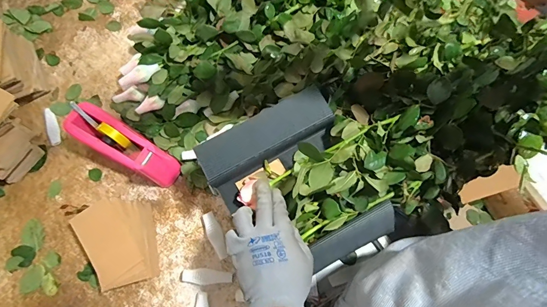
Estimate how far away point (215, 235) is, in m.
0.591
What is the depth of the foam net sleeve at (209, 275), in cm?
58.7
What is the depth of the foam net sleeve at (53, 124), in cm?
68.6
